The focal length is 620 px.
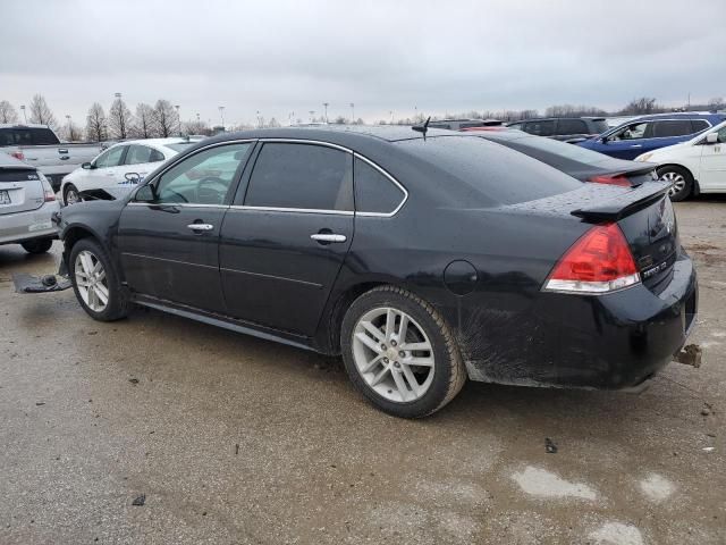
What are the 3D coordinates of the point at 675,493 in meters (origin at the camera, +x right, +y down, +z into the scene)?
(1.35, 0.95, 2.69)

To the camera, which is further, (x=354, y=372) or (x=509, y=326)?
(x=354, y=372)

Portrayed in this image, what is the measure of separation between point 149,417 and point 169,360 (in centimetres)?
88

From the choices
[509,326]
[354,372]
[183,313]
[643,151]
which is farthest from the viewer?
[643,151]

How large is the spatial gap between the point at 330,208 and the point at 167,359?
176cm

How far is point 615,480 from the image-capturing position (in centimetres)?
280

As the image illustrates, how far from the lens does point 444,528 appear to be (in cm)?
252

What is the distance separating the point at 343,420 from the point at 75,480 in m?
1.35

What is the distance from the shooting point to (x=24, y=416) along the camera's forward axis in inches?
142

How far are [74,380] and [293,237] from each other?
70.8 inches

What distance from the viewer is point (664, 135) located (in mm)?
13930

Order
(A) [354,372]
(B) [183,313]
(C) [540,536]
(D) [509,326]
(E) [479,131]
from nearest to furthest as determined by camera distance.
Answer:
1. (C) [540,536]
2. (D) [509,326]
3. (A) [354,372]
4. (B) [183,313]
5. (E) [479,131]

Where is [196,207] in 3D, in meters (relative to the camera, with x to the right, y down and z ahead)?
(-1.13, -0.44, 4.23)

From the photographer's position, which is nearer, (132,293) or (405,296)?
(405,296)

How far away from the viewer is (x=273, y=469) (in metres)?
2.97

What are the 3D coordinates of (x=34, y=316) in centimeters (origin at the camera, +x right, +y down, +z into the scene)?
(-293, 39, 557)

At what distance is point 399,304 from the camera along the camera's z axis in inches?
128

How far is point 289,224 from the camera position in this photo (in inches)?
144

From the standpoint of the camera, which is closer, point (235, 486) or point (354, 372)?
point (235, 486)

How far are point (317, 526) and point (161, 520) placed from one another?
0.66 meters

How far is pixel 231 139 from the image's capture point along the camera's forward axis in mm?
4211

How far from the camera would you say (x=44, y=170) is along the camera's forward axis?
1532 cm

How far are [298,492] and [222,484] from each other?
0.36 meters
